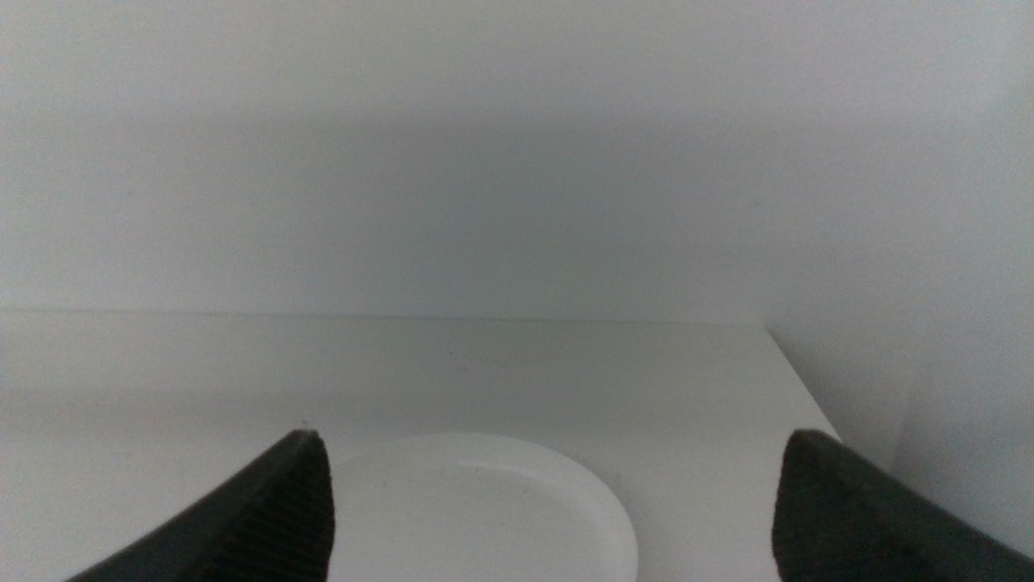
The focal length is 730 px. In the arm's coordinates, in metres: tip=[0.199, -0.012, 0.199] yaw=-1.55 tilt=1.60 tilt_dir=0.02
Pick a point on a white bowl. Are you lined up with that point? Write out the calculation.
White bowl: pixel (483, 510)
Where the gripper would land if lowered vertically: below the image
Offset right in the image ≈ -0.023 m
Offset up in the image ≈ 0.258 m
Image right, in the arm's axes = (cos(yaw), sin(yaw)) = (cos(-1.55), sin(-1.55)) = (0.021, -1.000)
Image up, in the arm's axes = (-sin(yaw), cos(yaw)) = (1.000, 0.021)
Move = offset right × image right + offset up × image up = -0.023 × (0.021, -1.000) + 0.258 × (1.000, 0.021) = (0.258, 0.028) m
Goal = tip + move = (0.199, -0.012) + (0.258, 0.028) = (0.457, 0.016) m
Length of the move = √(0.258² + 0.028²) = 0.260 m
Lined up (within 0.02 m)? 0.260 ≥ 0.02, so no
